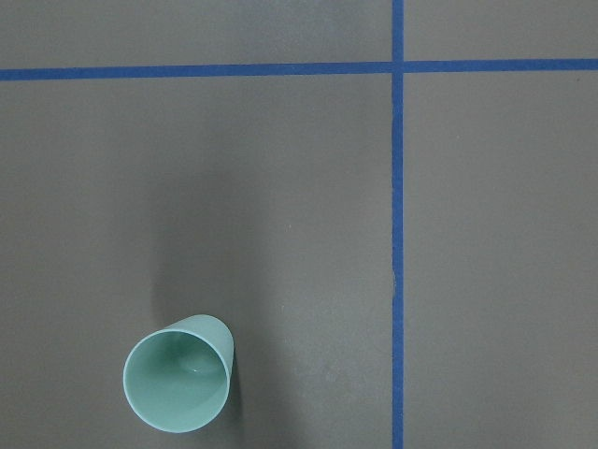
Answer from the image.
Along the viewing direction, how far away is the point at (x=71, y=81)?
0.389 metres
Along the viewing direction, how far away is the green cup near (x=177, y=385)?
0.364 metres
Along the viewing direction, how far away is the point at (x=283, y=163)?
0.388 metres
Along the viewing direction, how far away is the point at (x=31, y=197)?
0.394 metres
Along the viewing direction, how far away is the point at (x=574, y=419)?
0.393 metres
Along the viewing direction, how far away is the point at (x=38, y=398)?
0.401 metres
